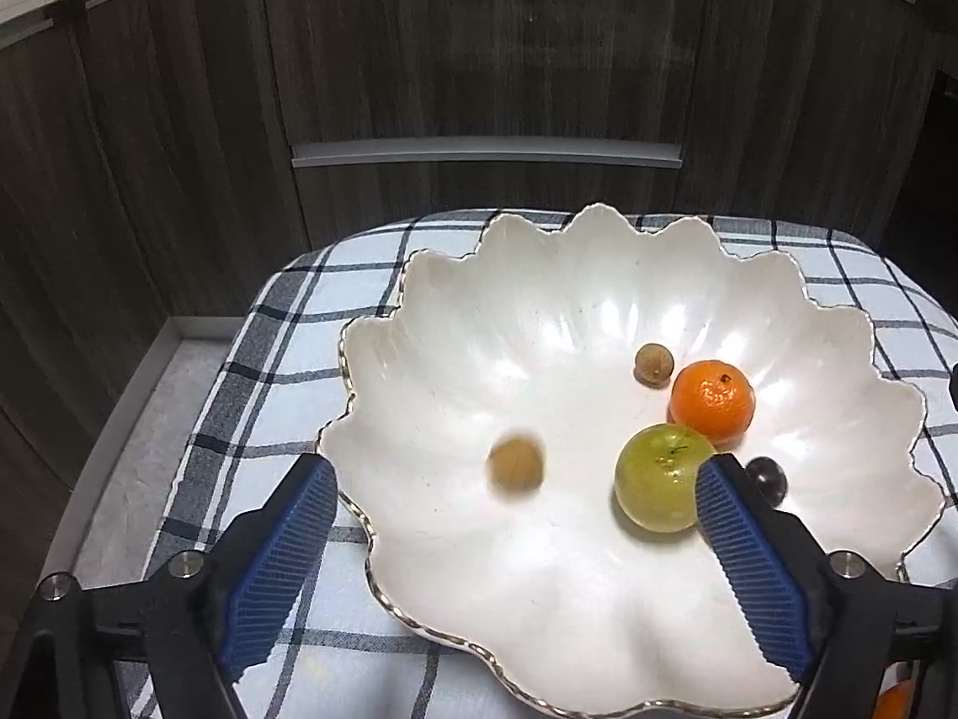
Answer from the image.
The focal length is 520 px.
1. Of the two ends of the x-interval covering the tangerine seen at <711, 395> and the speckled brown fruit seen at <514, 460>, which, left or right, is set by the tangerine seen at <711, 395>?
right
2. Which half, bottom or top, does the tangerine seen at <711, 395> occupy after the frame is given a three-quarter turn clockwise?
top
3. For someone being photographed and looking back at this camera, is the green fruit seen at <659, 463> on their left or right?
left
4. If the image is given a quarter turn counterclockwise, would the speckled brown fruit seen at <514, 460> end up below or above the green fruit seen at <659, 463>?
below
